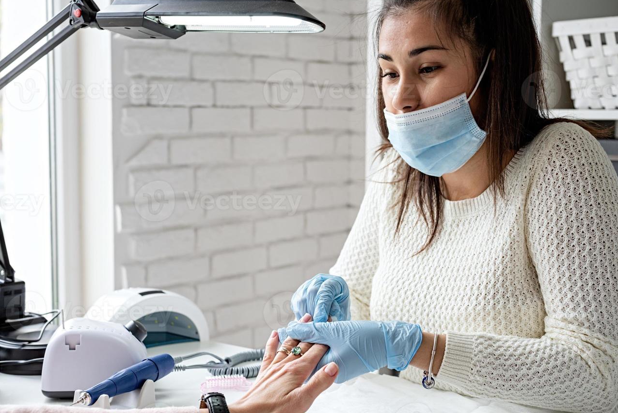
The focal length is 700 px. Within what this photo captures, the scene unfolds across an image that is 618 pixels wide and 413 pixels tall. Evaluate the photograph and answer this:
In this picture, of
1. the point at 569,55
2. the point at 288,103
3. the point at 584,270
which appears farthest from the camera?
the point at 288,103

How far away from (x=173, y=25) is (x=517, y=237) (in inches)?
28.0

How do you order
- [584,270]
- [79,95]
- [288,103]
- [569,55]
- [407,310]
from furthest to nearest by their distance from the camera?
[288,103] → [79,95] → [569,55] → [407,310] → [584,270]

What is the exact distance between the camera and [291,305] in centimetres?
140

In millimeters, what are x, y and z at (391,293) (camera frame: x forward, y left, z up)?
(1414, -167, -176)

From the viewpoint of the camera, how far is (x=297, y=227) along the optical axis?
8.39 ft

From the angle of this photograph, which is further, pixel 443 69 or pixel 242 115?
pixel 242 115

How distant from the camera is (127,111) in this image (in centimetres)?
198

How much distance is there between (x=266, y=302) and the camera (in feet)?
8.07

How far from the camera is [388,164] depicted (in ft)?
5.21

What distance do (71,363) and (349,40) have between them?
6.20 feet

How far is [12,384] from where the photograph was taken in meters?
1.23

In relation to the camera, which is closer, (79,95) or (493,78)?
(493,78)

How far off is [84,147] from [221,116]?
444mm

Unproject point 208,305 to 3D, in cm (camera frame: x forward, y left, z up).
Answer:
(225, 32, -32)

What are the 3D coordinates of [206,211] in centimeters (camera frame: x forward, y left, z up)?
(222, 32, -2)

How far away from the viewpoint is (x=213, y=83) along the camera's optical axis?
2.21m

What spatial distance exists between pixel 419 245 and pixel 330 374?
477mm

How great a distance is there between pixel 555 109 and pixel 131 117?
1145mm

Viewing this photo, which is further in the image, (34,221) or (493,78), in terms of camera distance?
(34,221)

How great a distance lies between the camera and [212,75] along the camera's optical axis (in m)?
2.20

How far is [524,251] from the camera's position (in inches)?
49.7

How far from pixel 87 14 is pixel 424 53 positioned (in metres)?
0.61
